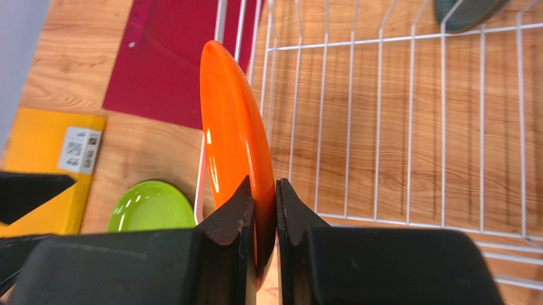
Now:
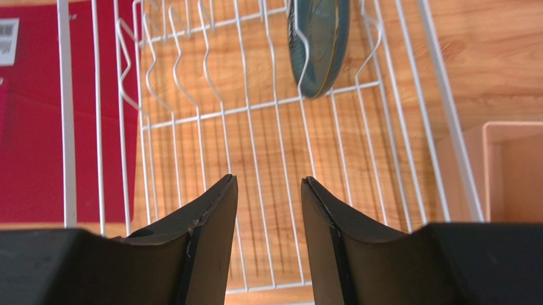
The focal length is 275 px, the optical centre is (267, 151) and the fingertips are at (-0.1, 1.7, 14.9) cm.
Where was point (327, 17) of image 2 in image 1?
out of view
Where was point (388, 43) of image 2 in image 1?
out of view
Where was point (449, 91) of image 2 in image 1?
out of view
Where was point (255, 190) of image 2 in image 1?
[350, 129]
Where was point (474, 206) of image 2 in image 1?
out of view
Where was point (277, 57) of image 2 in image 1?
[413, 1]
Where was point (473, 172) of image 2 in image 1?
out of view
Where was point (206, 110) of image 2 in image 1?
[318, 42]
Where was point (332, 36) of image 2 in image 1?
out of view
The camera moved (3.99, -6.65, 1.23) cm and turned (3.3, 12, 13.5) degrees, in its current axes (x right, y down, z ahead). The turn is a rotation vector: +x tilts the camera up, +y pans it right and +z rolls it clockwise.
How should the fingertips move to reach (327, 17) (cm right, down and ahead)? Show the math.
Match in image 1: out of view, so can't triangulate
Depth by eye: about 21.6 cm
Right of the camera = (x - centre x) * depth / focal length = (327 - 267) * 21.6 / 275 = 4.7 cm
Down from the camera = (y - centre y) * depth / focal length = (17 - 151) * 21.6 / 275 = -10.5 cm
Offset = (right, down, depth) - fingertips = (4.7, -10.5, 21.6) - (-0.1, 1.7, 14.9) = (4.8, -12.2, 6.7) cm
Between the fingers? no
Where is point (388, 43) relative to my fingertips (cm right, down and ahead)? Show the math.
Match in image 1: out of view, so can't triangulate
Depth by eye: about 30.9 cm
Right of the camera: about 13.8 cm
Down from the camera: about -12.3 cm
Offset = (right, down, depth) - fingertips = (13.8, -12.3, 30.9) - (-0.1, 1.7, 14.9) = (13.9, -14.0, 16.0) cm
Between the fingers? no
